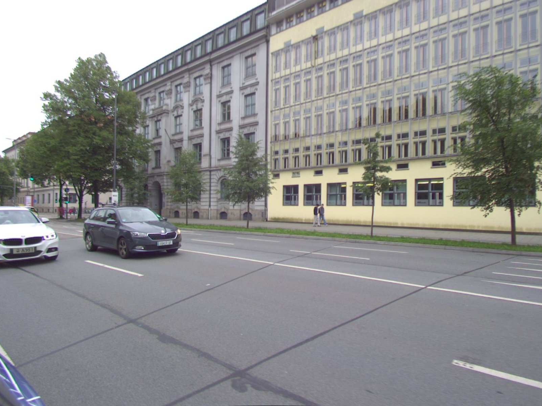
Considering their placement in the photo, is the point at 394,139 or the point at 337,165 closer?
the point at 394,139

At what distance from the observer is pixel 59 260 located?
8.46m

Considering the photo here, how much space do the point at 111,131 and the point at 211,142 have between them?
1190 centimetres

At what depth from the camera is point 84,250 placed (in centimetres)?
1021

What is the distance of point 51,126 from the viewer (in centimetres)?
4295

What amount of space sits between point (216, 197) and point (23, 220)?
97.9 ft

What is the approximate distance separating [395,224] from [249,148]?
12145mm

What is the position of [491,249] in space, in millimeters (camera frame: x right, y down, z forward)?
(8177, 1688, 12471)

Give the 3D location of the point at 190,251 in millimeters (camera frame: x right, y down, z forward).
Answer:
(-2381, 1381, 10004)

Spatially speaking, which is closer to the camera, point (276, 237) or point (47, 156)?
point (276, 237)

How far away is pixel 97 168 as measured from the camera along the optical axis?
3900cm

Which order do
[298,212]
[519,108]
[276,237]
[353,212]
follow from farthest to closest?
[298,212], [353,212], [276,237], [519,108]

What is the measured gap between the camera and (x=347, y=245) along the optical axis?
12.7m

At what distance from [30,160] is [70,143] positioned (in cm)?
1052

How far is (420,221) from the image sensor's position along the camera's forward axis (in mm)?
23889

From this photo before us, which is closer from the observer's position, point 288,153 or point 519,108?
point 519,108

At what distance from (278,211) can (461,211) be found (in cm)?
1588

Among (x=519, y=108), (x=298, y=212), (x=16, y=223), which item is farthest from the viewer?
(x=298, y=212)

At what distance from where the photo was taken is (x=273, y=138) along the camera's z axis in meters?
33.6

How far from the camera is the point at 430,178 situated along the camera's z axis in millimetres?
25454

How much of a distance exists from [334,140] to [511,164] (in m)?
16.7

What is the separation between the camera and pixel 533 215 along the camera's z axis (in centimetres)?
1963

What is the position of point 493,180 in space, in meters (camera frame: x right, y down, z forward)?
(8.59, -0.83, 12.97)
